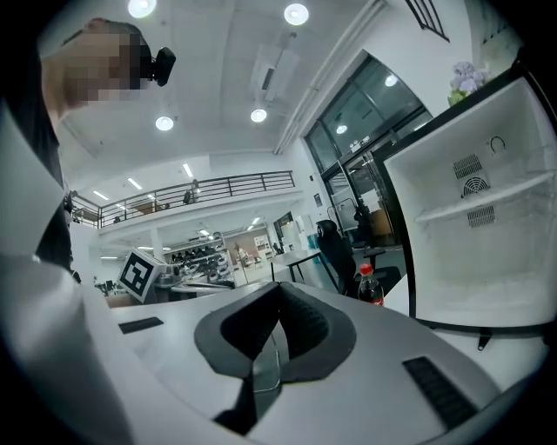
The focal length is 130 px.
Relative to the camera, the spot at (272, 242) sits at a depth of 5.40 m.
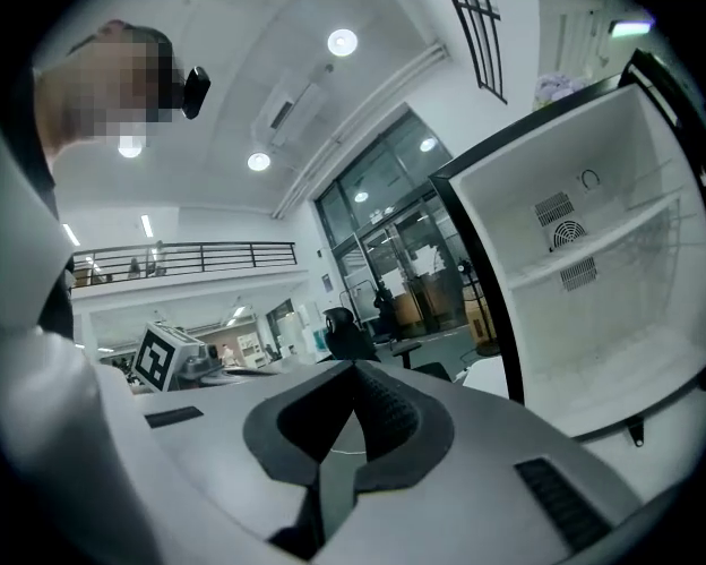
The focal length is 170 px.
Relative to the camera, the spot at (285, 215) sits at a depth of 5.26 m.
